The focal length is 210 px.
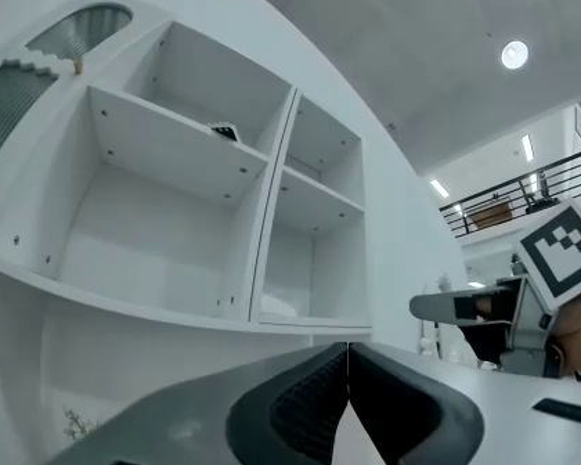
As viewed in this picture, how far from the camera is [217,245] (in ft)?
1.78

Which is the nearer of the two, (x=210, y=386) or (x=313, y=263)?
(x=210, y=386)

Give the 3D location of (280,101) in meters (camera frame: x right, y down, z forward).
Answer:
(-0.045, -0.392, 0.587)

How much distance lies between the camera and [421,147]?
407.2cm

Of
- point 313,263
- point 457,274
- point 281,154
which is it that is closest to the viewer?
point 281,154

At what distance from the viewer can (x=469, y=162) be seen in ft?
12.34

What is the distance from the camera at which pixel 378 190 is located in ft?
3.58

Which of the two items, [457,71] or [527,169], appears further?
[527,169]

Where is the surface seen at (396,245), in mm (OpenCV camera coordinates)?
(558, 69, 1013)

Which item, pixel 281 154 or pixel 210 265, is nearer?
pixel 281 154

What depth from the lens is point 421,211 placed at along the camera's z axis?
1397 millimetres

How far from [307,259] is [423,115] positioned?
490.3cm

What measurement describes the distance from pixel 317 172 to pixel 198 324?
70.1 cm

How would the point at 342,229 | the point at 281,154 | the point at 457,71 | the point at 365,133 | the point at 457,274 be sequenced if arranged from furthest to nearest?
1. the point at 457,71
2. the point at 457,274
3. the point at 365,133
4. the point at 342,229
5. the point at 281,154

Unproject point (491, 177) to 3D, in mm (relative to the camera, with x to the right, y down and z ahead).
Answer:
(4876, -1468, 3613)

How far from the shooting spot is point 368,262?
0.48 m

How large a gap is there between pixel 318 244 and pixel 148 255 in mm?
475

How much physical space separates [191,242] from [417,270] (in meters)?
1.13

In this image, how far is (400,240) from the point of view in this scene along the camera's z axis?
3.468ft

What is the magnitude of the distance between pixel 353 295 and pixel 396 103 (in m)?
4.77

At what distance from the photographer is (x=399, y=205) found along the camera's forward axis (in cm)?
118.7

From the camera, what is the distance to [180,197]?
1.734ft

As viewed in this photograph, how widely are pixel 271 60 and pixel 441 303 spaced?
4.057 feet
